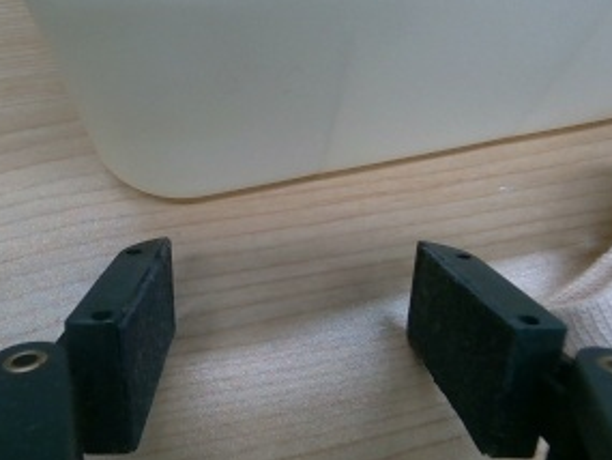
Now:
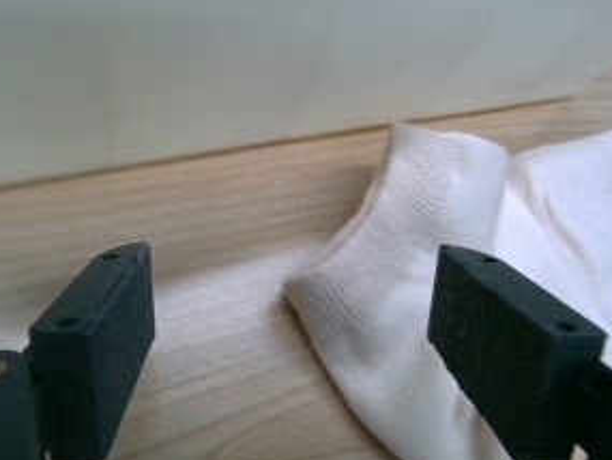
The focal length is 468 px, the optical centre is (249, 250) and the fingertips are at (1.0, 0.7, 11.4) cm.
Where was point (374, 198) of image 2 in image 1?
out of view
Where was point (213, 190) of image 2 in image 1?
[428, 198]
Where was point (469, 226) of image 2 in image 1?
out of view
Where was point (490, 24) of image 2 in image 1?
out of view
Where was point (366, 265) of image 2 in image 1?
out of view
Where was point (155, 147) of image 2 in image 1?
[370, 151]
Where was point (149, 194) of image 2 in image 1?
[358, 203]
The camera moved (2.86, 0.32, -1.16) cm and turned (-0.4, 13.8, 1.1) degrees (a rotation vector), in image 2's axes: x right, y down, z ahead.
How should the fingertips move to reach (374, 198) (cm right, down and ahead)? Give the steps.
Match in image 1: out of view, so can't triangulate
Estimated depth ≈ 13.1 cm
Right of the camera = (x − centre x) × depth / focal length = (374 − 249) × 13.1 / 468 = 3.5 cm
Down from the camera = (y − centre y) × depth / focal length = (198 − 250) × 13.1 / 468 = -1.5 cm
From the fingertips = (right, down, depth) − fingertips = (3.5, -1.5, 13.1) − (1.0, 0.7, 11.4) = (2.5, -2.2, 1.7) cm
Would closing now pinch that exact spot? no
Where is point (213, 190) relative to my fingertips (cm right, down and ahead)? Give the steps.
Match in image 1: (428, 198)
Lens distortion: small
Corrected for the turn = (428, 198) rotated by (0.4, -13.8, -1.1) degrees = (307, 196)
Disparity in x = 307 − 213 = 94 px
Pixels from centre = 307 − 249 = 58 px
Depth = (focal length × move right − pixels from centre × move ahead) / disparity = (468 × 2.86 − 58 × (-1.16)) / 94 = (1338.48 − (-67.28)) / 94 = 1405.76 / 94 = 15.0 cm
Right of the camera = (x − centre x) × depth / focal length = (213 − 249) × 15.0 / 468 = -1.2 cm
Down from the camera = (y − centre y) × depth / focal length = (190 − 250) × 15.0 / 468 = -1.9 cm
From the fingertips = (right, down, depth) − fingertips = (-1.2, -1.9, 15.0) − (1.0, 0.7, 11.4) = (-2.2, -2.6, 3.6) cm
Would closing now pinch that exact spot? no
